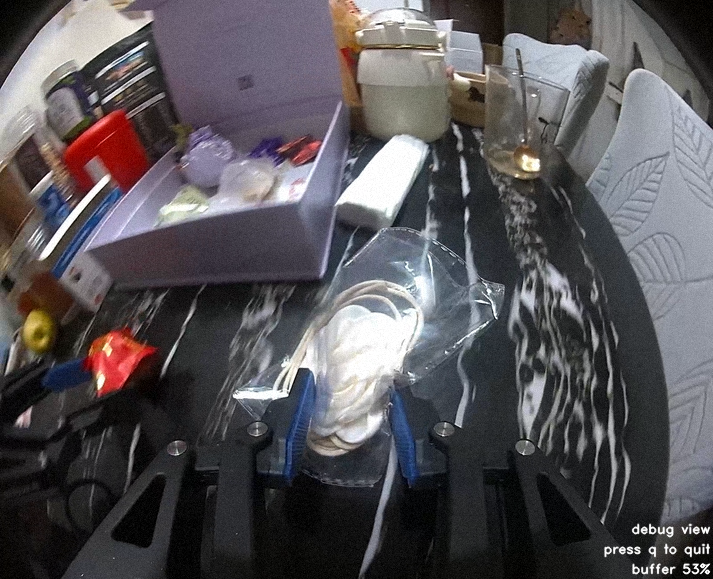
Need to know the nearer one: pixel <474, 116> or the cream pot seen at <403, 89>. The cream pot seen at <403, 89>
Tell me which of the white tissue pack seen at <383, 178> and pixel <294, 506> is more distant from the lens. The white tissue pack seen at <383, 178>
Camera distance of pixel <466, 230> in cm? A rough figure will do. 18 cm
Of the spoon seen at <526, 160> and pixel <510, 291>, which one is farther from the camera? The spoon seen at <526, 160>
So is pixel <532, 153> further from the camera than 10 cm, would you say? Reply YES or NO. YES
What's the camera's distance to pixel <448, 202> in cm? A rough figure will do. 20 cm
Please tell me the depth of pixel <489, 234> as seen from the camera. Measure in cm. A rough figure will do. 18 cm
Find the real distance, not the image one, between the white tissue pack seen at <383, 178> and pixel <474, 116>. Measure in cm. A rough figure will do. 23 cm
